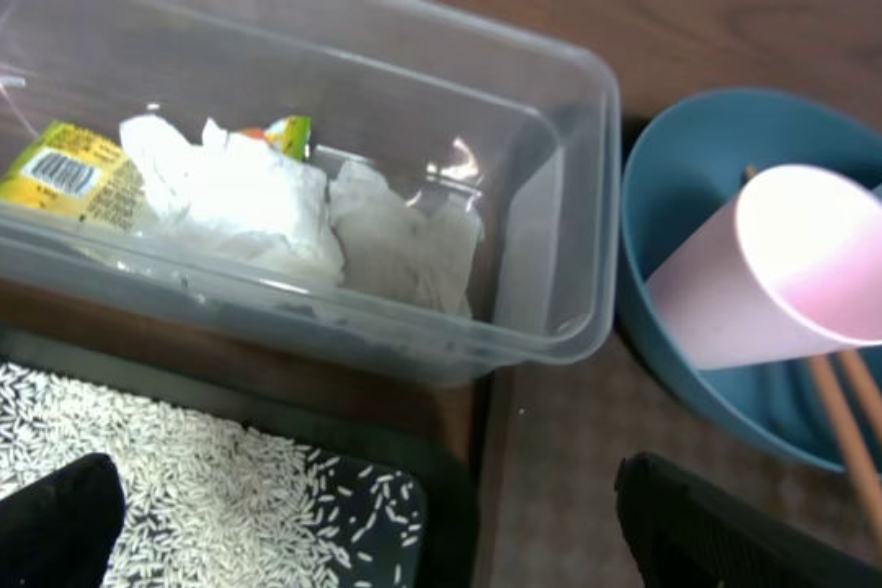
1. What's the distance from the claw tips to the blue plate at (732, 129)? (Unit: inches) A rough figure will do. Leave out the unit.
13
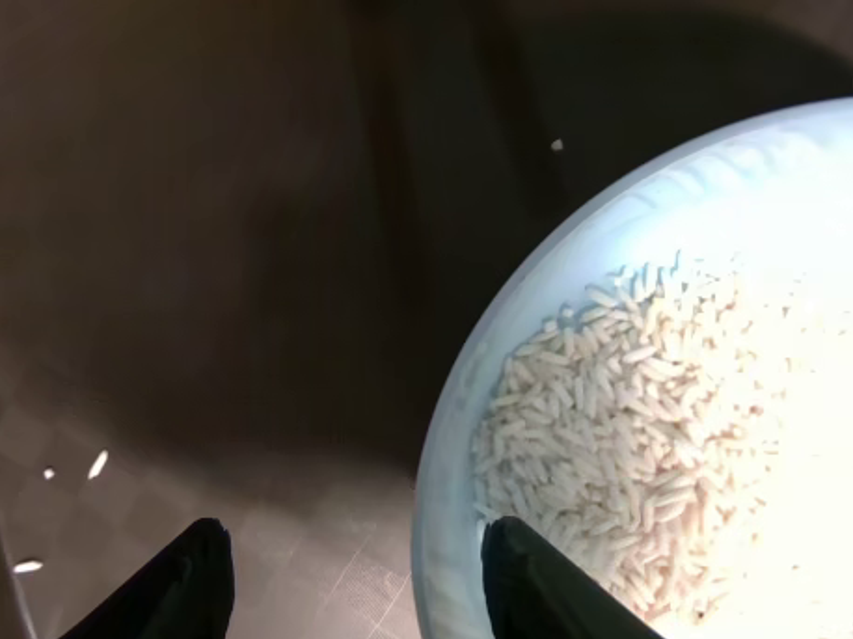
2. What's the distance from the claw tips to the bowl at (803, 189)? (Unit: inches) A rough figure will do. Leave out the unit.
4
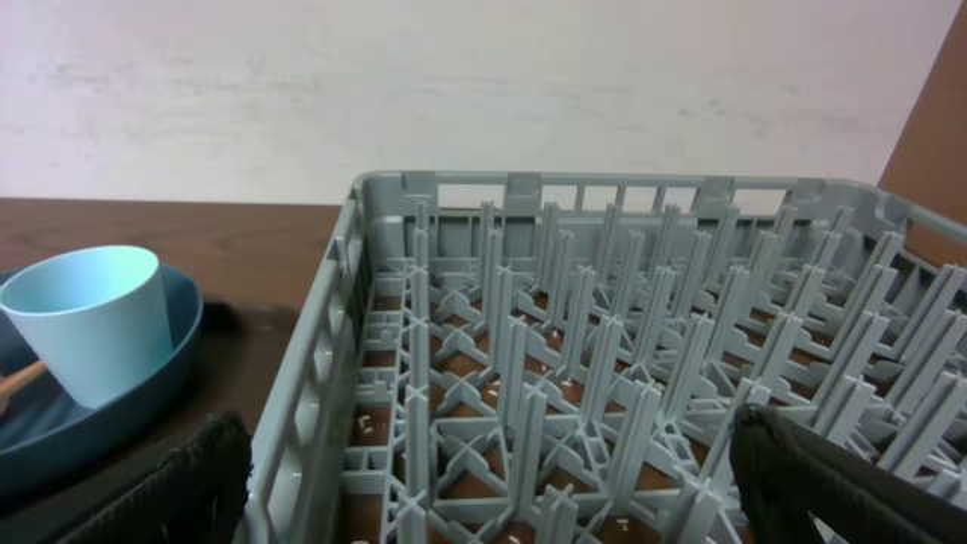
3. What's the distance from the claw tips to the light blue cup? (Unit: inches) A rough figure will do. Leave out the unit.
11
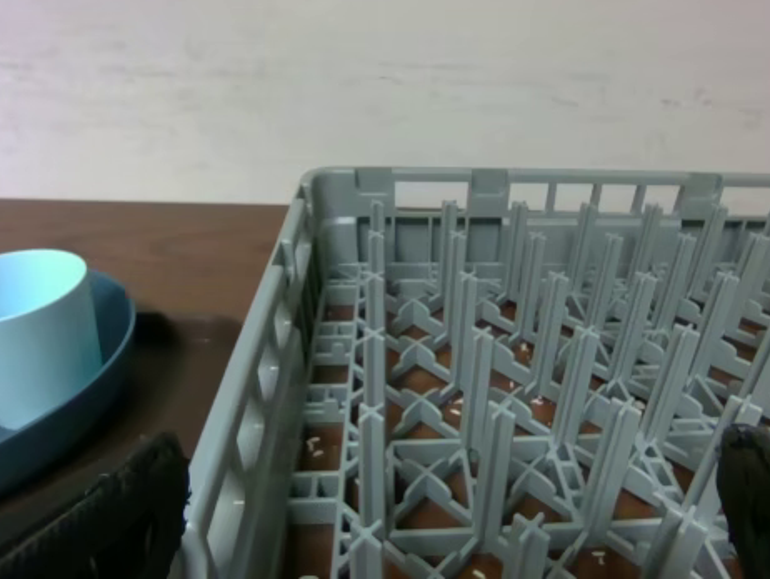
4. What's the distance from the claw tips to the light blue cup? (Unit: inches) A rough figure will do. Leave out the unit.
10
